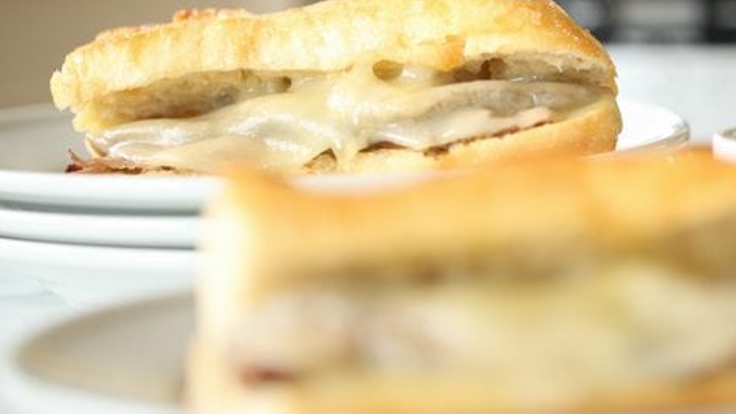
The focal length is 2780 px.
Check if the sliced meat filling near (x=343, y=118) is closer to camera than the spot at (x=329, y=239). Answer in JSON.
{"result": false}

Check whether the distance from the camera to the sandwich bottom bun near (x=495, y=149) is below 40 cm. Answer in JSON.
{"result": false}

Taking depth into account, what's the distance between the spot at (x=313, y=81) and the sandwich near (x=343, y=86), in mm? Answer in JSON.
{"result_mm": 17}

